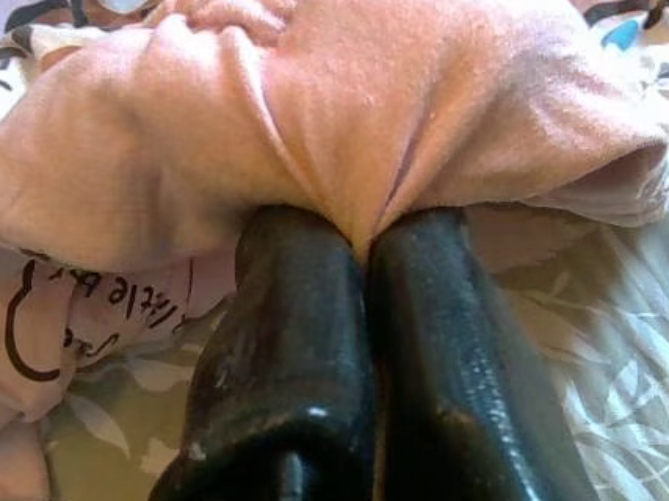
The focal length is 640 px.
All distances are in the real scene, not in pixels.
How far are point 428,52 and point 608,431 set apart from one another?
0.930 ft

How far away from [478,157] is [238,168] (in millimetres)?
31

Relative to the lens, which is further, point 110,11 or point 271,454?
point 110,11

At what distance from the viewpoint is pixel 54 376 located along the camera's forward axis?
0.28 metres

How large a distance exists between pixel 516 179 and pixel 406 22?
0.02m

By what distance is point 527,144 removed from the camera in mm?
81

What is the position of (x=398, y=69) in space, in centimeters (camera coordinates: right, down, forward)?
(0.8, -2.2, 7.6)

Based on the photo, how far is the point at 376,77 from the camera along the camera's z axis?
2.99 inches

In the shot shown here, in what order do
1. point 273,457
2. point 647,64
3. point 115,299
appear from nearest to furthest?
point 273,457, point 115,299, point 647,64

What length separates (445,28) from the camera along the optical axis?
7.5 cm

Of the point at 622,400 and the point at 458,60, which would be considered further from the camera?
the point at 622,400

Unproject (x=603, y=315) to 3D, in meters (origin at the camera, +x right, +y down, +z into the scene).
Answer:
(0.143, 0.035, 0.328)

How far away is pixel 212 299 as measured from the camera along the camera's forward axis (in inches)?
12.79

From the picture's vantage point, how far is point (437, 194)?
0.251 feet

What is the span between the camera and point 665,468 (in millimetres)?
294

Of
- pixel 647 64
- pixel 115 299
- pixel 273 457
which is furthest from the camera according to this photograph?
pixel 647 64

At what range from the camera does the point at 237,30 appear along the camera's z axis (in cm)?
8.7

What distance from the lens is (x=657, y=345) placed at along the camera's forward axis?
0.32 meters

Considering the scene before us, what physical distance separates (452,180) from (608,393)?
0.910ft

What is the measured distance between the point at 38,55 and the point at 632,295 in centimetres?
34.5

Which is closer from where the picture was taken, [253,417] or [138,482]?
[253,417]

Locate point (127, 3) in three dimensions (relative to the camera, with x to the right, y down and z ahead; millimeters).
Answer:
(-151, -179, 453)
